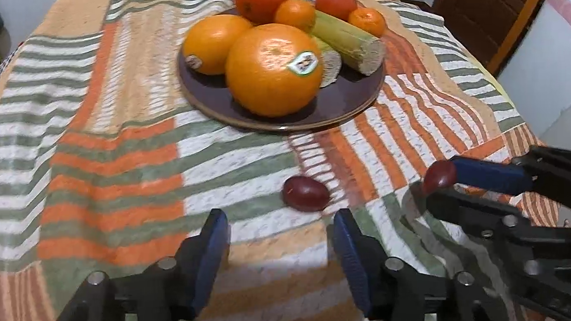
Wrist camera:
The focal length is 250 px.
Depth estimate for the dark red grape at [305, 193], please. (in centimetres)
approx. 13.9 centimetres
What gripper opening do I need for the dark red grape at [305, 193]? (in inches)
approx. 1.1 inches
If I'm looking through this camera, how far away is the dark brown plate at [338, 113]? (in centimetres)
approx. 18.4 centimetres
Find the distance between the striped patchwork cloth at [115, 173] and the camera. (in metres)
approx. 0.158 metres
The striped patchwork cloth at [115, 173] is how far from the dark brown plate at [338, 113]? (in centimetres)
approx. 17.3 centimetres
